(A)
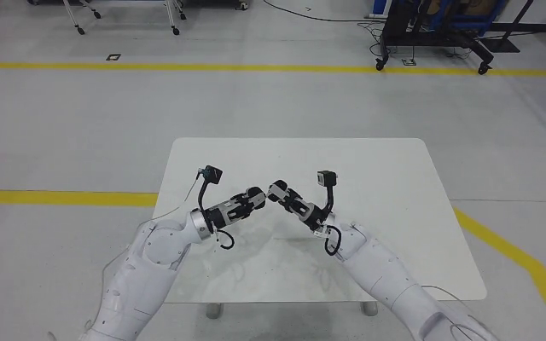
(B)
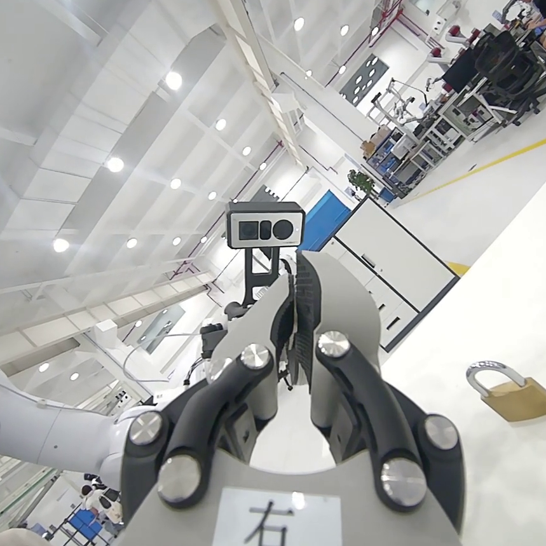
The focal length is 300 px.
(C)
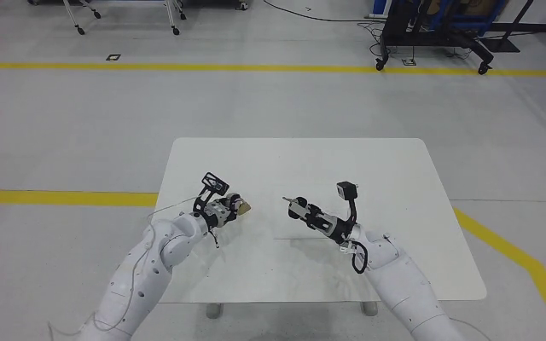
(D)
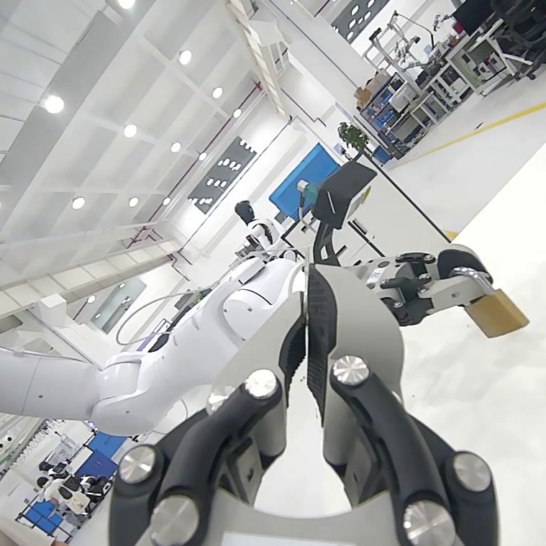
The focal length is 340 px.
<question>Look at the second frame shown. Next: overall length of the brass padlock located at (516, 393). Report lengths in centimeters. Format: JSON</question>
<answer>{"estimate_cm": 6.5}</answer>
